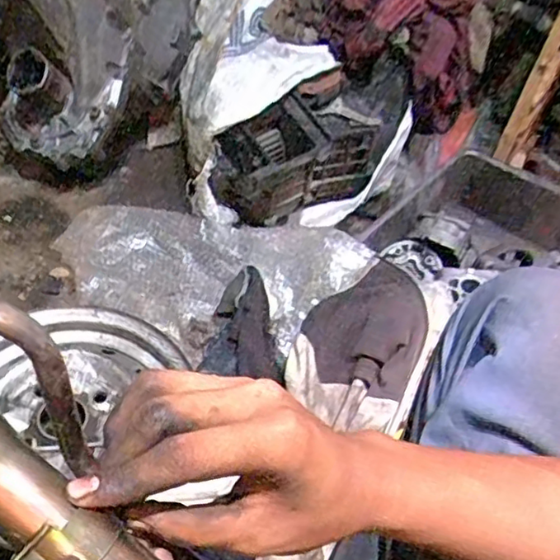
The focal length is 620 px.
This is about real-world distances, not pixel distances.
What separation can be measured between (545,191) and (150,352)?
0.699 metres

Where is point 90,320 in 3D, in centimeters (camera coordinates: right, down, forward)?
(-27.7, 6.1, 86.0)

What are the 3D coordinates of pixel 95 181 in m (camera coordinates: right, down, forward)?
(-0.382, -0.195, 1.248)

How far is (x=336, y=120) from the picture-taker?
3.658ft

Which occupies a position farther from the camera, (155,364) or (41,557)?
(155,364)

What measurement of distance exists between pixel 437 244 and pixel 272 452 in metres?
0.892

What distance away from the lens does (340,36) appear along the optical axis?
1147mm

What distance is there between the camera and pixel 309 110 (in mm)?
1094

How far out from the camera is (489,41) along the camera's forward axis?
1166 millimetres

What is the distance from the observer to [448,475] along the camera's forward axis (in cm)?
33.1

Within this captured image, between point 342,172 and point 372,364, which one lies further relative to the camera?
point 342,172

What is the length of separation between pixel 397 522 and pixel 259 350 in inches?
26.94

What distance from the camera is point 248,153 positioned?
105.1 centimetres

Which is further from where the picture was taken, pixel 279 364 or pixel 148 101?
pixel 148 101

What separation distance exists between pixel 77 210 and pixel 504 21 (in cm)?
81.1

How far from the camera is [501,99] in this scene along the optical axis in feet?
4.185

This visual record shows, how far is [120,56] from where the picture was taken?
1.117 meters

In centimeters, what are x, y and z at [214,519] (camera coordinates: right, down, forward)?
(-2.9, 10.7, 26.1)

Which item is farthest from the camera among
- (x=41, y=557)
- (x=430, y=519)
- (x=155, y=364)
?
(x=155, y=364)

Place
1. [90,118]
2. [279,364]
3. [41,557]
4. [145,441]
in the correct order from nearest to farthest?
[41,557]
[145,441]
[279,364]
[90,118]

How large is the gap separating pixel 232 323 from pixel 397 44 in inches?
19.96

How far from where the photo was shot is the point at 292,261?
3.466 ft

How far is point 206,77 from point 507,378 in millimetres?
805
